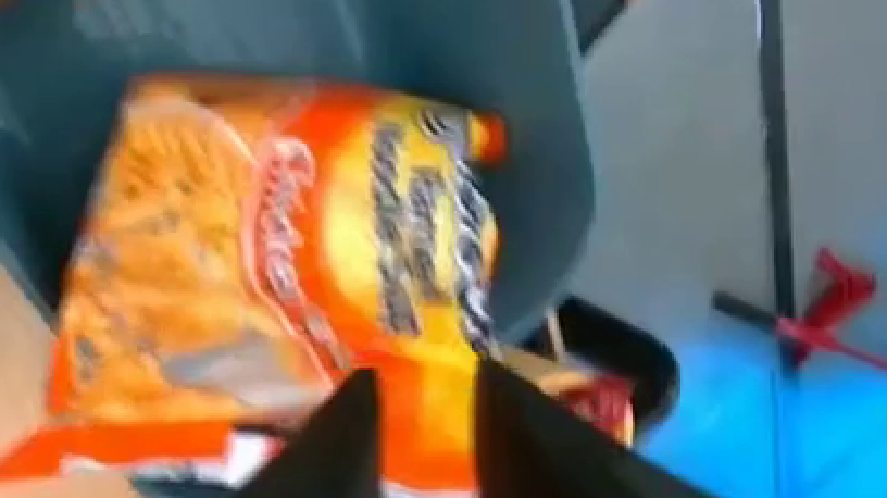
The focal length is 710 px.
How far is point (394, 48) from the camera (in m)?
0.222
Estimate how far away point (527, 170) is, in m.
0.199
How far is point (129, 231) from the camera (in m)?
0.165
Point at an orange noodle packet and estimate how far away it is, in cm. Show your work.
Location: (285, 251)
Edge pixels: (68, 275), (482, 302)
Span in the image = sqrt((482 - 68)**2 + (302 - 275)**2) = 415 px
Real span ~ 9.4 cm
Depth = focal length * real span / span in the image = 710 * 9.4 / 415 = 16.1 cm
